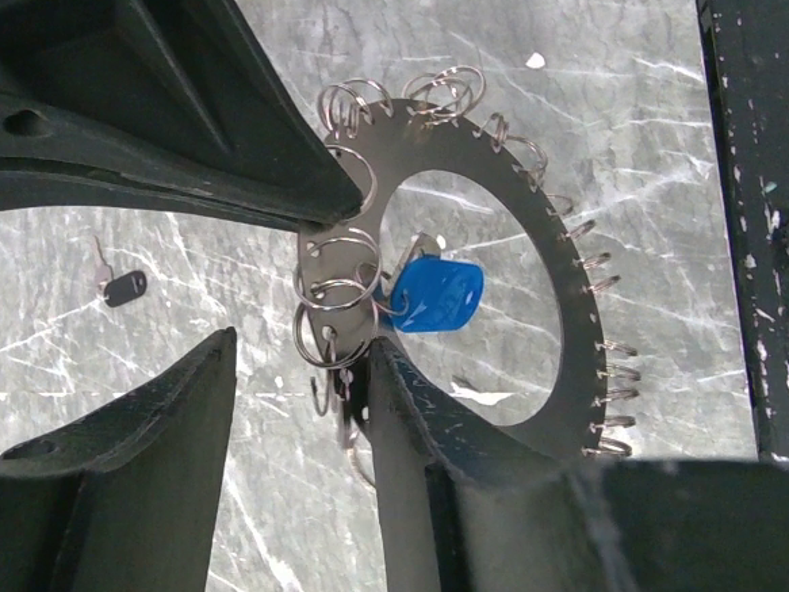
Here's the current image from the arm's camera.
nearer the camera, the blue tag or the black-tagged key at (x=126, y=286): the blue tag
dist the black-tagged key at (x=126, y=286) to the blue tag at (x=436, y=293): 37 cm
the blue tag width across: 2 cm
